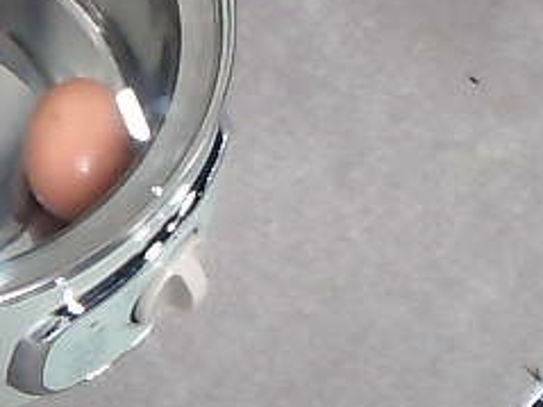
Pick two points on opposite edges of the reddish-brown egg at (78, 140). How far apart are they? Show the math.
True span ≈ 4.6 cm
Edges: (33, 187), (116, 103)
Span in pixels = √((116 − 33)² + (187 − 103)²) = 118 px
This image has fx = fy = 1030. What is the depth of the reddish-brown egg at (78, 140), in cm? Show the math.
Distance from the camera = focal length × true span ÷ span in pixels = 1030 × 4.6 ÷ 118 = 40.2 cm
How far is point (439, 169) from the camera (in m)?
0.526
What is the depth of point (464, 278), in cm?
50.3
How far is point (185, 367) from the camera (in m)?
0.458
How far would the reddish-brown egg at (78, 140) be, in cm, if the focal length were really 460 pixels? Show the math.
Distance from the camera = focal length × true span ÷ span in pixels = 460 × 4.6 ÷ 118 = 17.9 cm
